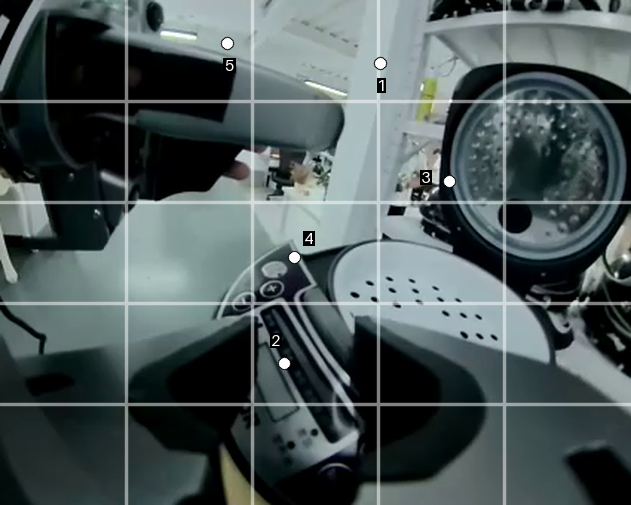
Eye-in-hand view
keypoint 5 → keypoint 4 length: 181.1 inches
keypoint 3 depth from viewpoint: 11.9 inches
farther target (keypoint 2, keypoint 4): keypoint 4
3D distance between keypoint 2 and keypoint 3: 13.0 inches
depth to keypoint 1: 26.2 inches
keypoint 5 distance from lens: 105.2 inches
